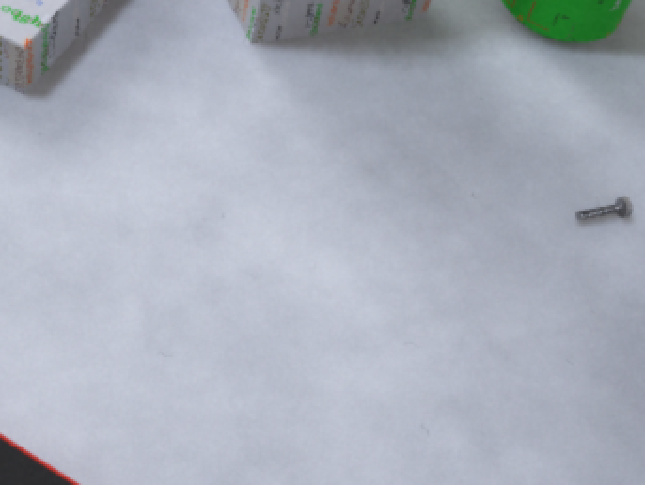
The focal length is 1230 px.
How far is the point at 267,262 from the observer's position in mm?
508

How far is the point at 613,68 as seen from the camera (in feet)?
2.063

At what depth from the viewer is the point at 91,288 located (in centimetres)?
48.4

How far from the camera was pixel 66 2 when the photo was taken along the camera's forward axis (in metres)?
0.538

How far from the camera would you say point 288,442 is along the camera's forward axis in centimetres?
45.8
